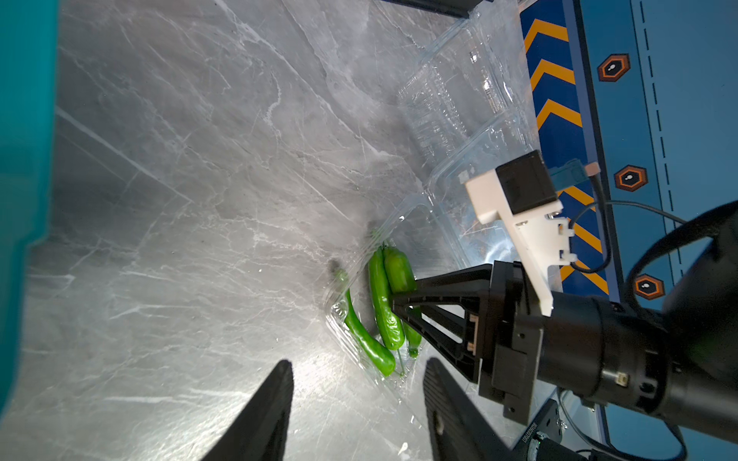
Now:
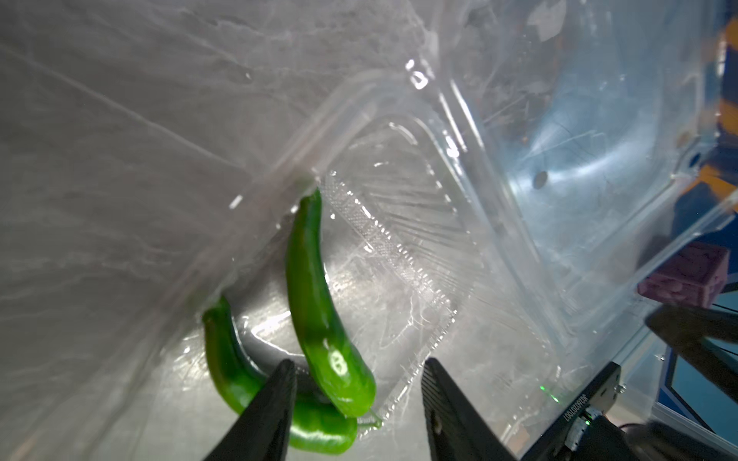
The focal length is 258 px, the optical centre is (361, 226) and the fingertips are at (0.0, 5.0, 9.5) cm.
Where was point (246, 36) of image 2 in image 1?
[358, 176]
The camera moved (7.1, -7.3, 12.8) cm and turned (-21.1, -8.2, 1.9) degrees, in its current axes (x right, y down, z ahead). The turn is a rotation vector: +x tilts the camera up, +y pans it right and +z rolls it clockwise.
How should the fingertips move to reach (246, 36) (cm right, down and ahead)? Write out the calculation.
Match in image 1: (358, 176)
Lens distortion: small
With the camera's turn undone = (358, 176) rotated by (21.1, 8.2, -1.9) degrees = (394, 63)
Parallax in x = 394 - 246 = 148 px
Pixels from centre = 394 - 361 = 33 px
Depth = (focal length * move right - pixels from centre * move ahead) / parallax = (258 * 7.1 - 33 * 12.8) / 148 = (1831.8 - 422.4) / 148 = 1409.4 / 148 = 9.5 cm
Right of the camera: about -4.2 cm
Down from the camera: about -6.6 cm
From the fingertips = (right, down, depth) - fingertips = (-4.2, -6.6, 9.5) - (0.0, 5.0, 9.5) = (-4.2, -11.6, 0.0) cm
Between the fingers? no
